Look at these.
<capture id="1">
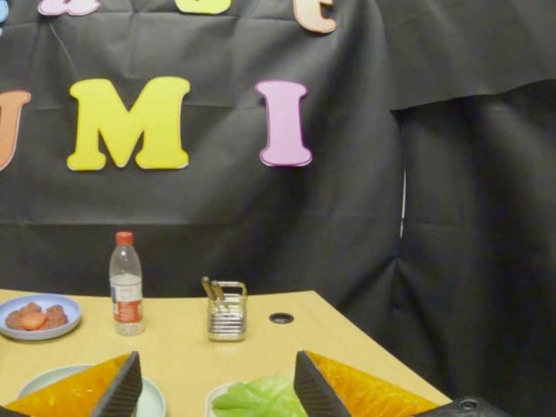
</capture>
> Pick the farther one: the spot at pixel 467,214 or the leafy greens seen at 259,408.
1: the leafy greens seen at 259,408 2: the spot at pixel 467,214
2
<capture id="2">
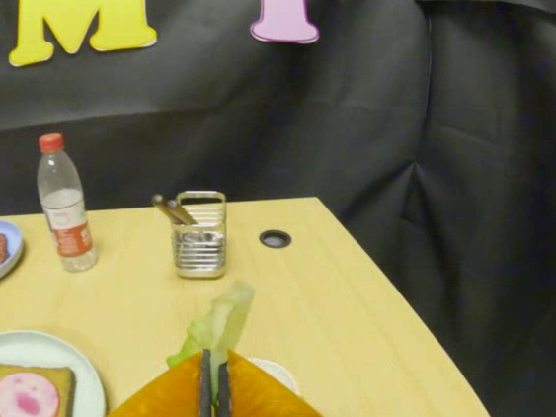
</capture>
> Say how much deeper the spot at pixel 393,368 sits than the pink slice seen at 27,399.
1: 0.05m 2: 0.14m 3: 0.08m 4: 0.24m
2
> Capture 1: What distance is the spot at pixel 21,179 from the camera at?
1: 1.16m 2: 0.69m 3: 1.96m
2
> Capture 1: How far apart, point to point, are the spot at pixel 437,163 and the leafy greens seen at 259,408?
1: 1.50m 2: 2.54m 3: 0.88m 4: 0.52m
3
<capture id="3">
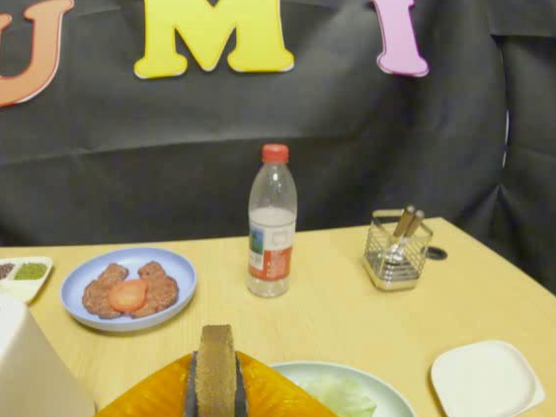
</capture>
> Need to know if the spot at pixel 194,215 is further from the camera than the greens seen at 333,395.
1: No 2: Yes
2
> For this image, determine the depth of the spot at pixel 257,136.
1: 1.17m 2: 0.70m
2
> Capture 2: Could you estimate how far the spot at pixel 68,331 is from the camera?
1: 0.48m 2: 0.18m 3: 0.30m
3
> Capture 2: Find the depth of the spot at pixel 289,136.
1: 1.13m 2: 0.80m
2
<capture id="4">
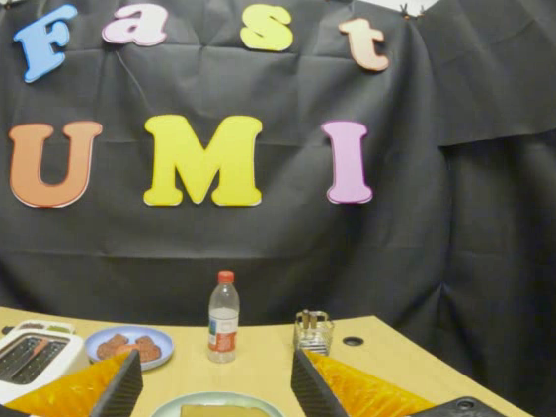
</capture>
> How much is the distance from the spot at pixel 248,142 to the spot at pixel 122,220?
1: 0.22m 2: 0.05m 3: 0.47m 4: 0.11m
3
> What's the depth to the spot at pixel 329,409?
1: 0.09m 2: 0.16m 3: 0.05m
1
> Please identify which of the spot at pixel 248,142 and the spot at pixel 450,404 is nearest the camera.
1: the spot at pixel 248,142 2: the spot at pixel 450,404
2
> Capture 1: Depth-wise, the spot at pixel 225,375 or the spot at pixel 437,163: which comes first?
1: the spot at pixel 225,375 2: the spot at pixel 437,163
1
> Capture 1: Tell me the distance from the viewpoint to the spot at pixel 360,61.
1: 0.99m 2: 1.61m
1
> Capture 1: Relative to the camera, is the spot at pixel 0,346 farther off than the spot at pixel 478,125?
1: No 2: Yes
1
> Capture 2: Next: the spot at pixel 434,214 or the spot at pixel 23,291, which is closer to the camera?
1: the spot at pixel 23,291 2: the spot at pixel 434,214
1
